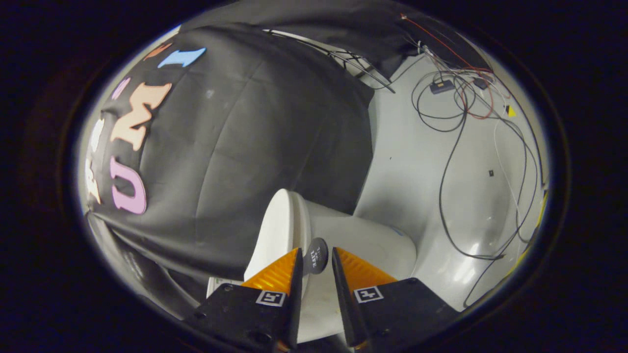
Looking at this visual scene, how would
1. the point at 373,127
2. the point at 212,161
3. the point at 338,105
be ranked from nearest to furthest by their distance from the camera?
the point at 212,161 < the point at 338,105 < the point at 373,127

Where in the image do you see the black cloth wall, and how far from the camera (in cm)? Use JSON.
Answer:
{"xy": [255, 147], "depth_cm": 51.7}

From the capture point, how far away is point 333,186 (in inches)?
25.30

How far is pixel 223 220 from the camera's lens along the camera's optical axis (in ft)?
1.744

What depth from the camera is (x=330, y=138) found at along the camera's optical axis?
0.606 meters

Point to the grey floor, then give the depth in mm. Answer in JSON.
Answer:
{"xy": [412, 162], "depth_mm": 504}

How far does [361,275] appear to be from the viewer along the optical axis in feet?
0.287

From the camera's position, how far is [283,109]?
1.693 ft

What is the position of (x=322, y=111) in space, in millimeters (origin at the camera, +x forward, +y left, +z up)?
(573, -16, 312)

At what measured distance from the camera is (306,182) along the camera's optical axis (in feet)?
1.982

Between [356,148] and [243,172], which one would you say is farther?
[356,148]

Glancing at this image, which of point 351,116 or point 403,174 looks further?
point 351,116

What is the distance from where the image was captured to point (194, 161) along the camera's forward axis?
454 millimetres

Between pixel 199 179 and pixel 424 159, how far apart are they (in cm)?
82.6

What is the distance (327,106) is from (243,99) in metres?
0.338

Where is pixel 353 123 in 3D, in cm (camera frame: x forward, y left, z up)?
(63.9, -15.0, 28.2)

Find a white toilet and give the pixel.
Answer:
(363, 241)

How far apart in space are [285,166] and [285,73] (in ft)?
1.451

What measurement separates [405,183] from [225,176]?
0.649m

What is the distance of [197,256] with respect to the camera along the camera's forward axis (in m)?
0.494
